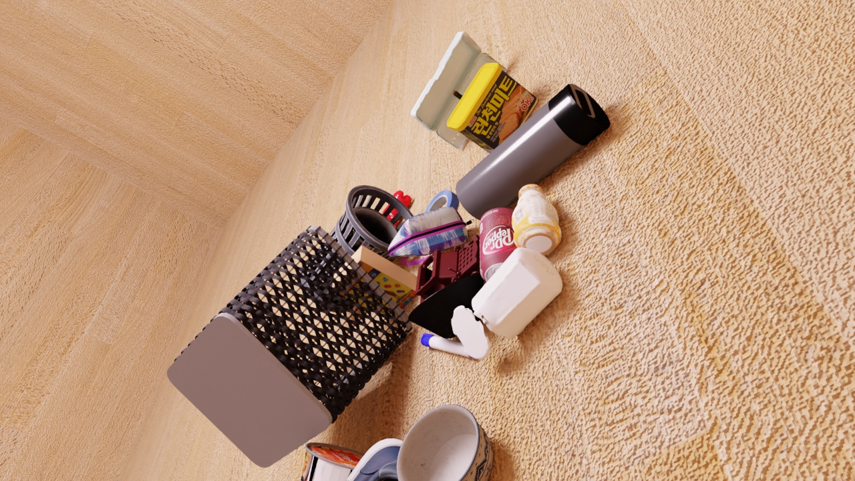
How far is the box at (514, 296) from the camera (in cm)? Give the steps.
Edges: (463, 346), (550, 261)
Actual size parallel to the image plane: about 15.4 cm
Size in pixels = sqrt((550 - 463)^2 + (346 - 261)^2) = 122 px
Focal length: about 610 px
Depth = focal length * actual size / size in pixels = 610 * 15.4 / 122 = 77.0 cm
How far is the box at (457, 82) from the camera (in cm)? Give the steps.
Edges: (479, 46), (430, 130)
Actual size parallel to the image plane: about 19.5 cm
Size in pixels = sqrt((479 - 430)^2 + (130 - 46)^2) = 97 px
Depth = focal length * actual size / size in pixels = 610 * 19.5 / 97 = 122.6 cm
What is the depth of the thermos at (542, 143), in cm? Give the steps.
Edges: (462, 206), (595, 100)
Actual size parallel to the image plane: about 25.3 cm
Size in pixels = sqrt((595 - 462)^2 + (206 - 100)^2) = 170 px
Depth = focal length * actual size / size in pixels = 610 * 25.3 / 170 = 90.8 cm
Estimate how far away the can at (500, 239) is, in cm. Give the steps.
Edges: (487, 211), (487, 279)
Actual size parallel to the image plane: about 9.7 cm
Size in pixels = 279 - 211 = 68 px
Depth = focal length * actual size / size in pixels = 610 * 9.7 / 68 = 87.0 cm
